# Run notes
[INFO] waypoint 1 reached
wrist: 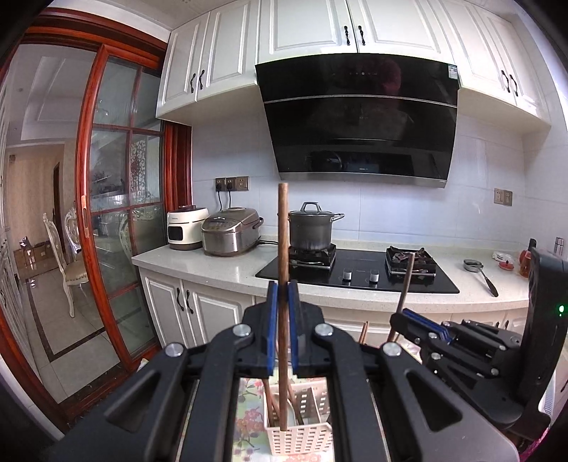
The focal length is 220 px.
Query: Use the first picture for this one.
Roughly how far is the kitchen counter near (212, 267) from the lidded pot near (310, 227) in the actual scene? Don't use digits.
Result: forty-seven centimetres
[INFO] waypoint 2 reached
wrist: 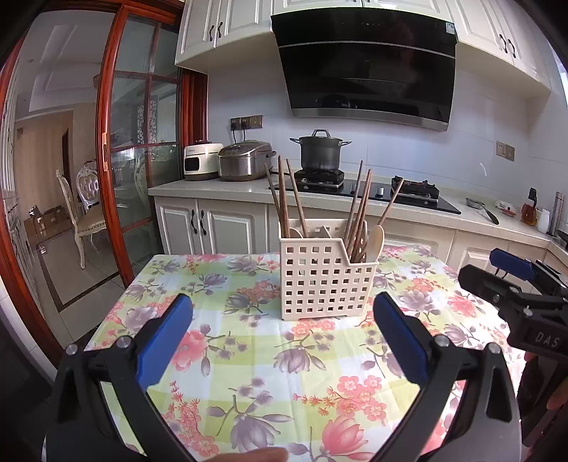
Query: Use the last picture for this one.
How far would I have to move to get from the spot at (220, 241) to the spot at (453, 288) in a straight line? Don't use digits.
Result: ninety-seven centimetres
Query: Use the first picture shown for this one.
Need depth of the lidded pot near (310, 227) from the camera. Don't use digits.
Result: ninety centimetres
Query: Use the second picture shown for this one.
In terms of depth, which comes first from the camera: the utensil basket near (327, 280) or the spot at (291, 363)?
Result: the spot at (291, 363)
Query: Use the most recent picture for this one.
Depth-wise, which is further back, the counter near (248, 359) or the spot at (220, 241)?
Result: the spot at (220, 241)
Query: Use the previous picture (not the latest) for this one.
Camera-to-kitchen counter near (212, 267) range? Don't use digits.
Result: ninety-four centimetres
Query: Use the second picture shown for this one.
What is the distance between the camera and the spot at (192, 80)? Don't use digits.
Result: one hundred twenty-eight centimetres
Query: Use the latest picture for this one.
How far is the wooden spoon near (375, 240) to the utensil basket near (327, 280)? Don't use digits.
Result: nine centimetres
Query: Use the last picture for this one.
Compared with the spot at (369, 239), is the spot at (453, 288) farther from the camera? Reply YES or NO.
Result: YES
